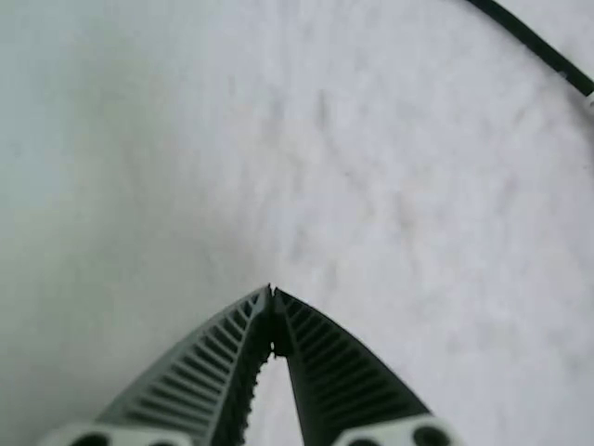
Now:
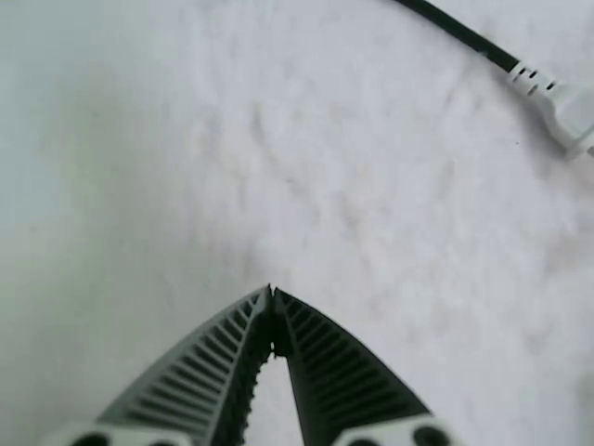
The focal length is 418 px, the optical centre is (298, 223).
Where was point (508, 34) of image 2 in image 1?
[587, 59]
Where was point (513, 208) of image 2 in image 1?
[571, 232]
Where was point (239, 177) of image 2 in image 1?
[297, 164]
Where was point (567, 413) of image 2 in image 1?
out of view
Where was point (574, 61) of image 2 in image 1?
out of view
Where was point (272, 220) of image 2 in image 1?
[325, 211]
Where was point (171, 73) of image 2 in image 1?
[241, 53]
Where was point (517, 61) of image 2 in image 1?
out of view
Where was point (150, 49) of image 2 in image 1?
[224, 26]
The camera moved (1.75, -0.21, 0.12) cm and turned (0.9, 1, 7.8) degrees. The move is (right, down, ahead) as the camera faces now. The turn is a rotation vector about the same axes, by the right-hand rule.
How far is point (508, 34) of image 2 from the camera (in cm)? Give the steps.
Same point in image 1: (587, 59)
Lens distortion: small
Without the rotation = (587, 59) rotated by (-0.9, -1, -7.8) degrees = (551, 32)
Shift in x = 551 - 508 = 43 px
Pixels from centre = 551 - 298 = 253 px
Depth = (focal length * move right - pixels from centre * move ahead) / shift = (418 * 1.75 - 253 * 0.12) / 43 = (731.5 - 30.36) / 43 = 701.14 / 43 = 16.3 cm
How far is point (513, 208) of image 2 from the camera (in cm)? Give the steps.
Same point in image 1: (571, 232)
Lens distortion: small
Without the rotation = (571, 232) rotated by (-0.9, -1, -7.8) degrees = (560, 202)
Shift in x = 560 - 513 = 47 px
Pixels from centre = 560 - 298 = 262 px
Depth = (focal length * move right - pixels from centre * move ahead) / shift = (418 * 1.75 - 262 * 0.12) / 47 = (731.5 - 31.44) / 47 = 700.06 / 47 = 14.9 cm
